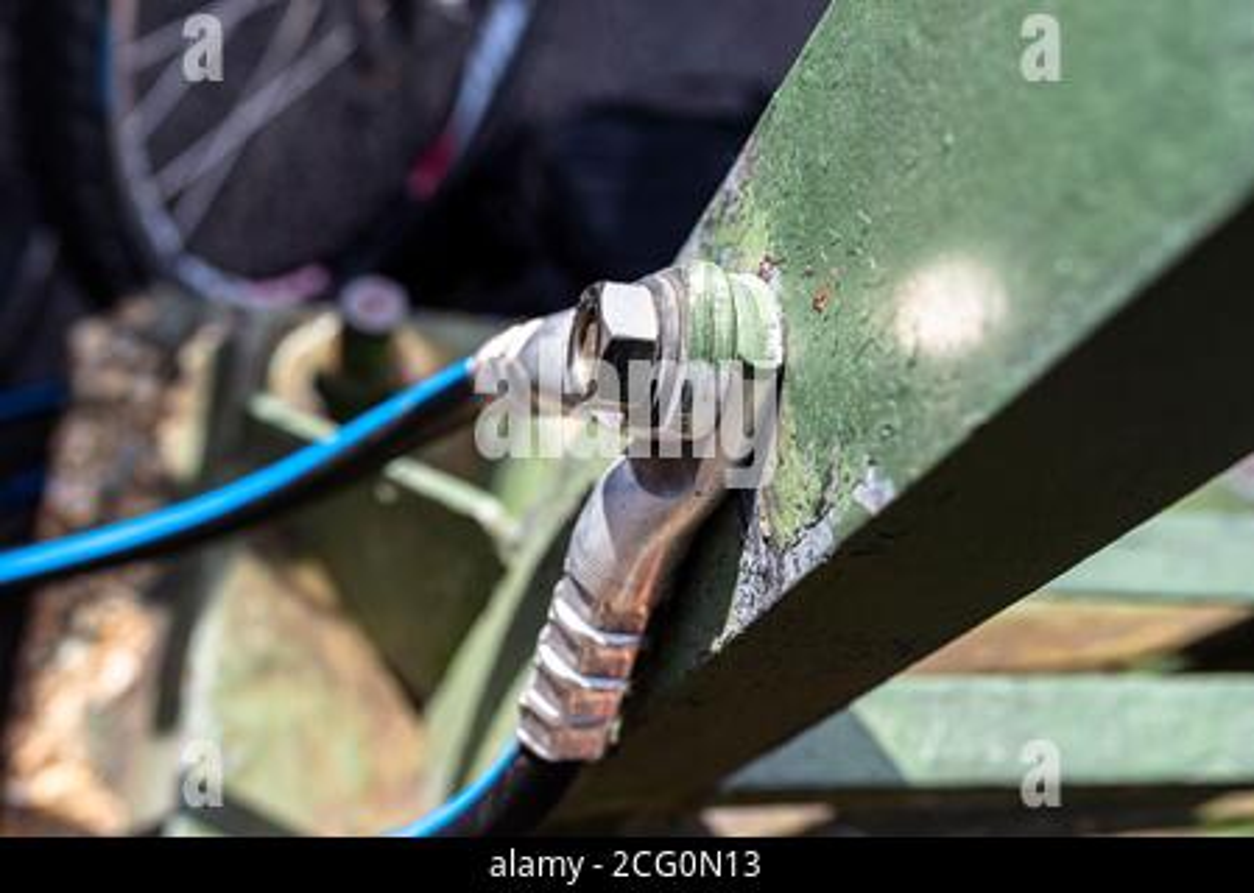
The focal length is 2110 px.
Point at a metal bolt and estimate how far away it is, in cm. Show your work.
Pixel: (613, 341)
Edge pixels: (601, 403), (627, 286)
Apparent span = sqrt((627 - 601)**2 + (403 - 286)**2) = 120 px
Real span ~ 1.8 cm
Distance from the camera = focal length * real span / apparent span = 2110 * 1.8 / 120 = 31.6 cm
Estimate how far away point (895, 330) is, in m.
0.288
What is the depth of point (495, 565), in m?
0.471
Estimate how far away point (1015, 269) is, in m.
0.270
